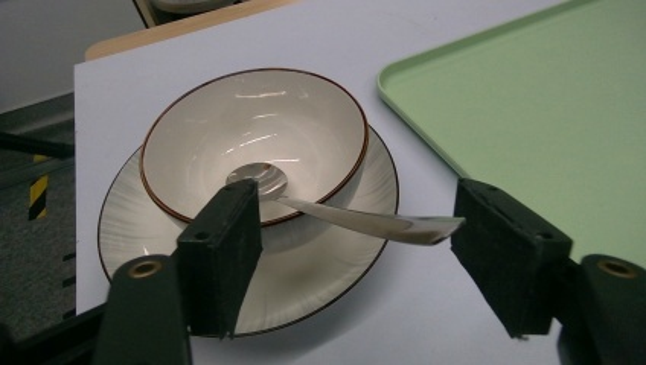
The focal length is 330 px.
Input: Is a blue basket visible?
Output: no
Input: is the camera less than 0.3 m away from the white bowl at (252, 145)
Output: yes
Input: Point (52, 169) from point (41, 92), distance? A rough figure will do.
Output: around 0.31 m
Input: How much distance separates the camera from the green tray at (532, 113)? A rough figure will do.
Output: around 0.27 m
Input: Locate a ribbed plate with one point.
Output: (122, 228)
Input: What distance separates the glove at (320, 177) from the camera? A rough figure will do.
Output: There isn't a glove in this view.
